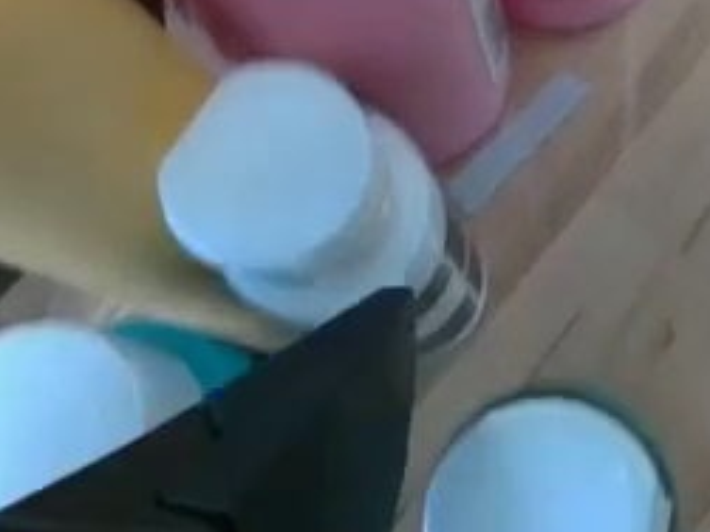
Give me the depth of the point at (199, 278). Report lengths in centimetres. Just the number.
15.1
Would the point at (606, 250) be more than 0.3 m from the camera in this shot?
No.
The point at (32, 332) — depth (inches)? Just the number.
4.9
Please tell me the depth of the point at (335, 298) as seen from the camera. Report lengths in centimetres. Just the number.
14.0
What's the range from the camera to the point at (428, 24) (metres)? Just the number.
0.156
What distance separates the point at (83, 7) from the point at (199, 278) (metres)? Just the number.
0.054
